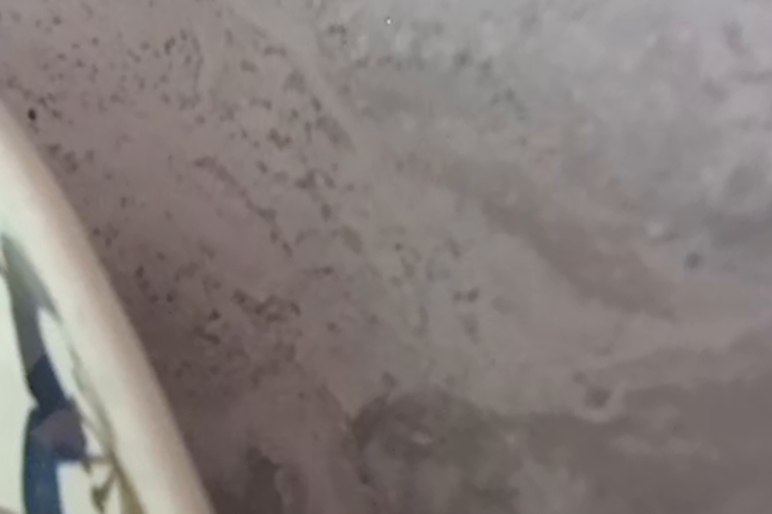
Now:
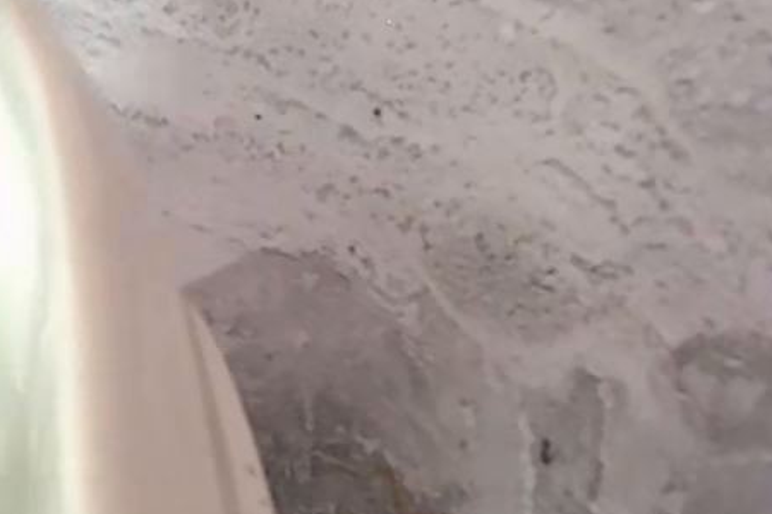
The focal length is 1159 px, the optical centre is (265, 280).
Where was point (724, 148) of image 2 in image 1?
[387, 121]
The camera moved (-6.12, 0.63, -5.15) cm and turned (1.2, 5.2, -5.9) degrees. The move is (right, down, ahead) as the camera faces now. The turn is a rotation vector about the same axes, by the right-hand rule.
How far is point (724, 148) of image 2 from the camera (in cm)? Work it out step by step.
Same point in image 1: (387, 121)
Lens distortion: small, but non-square pixels can throw off triangulation
Depth ≈ 16.2 cm
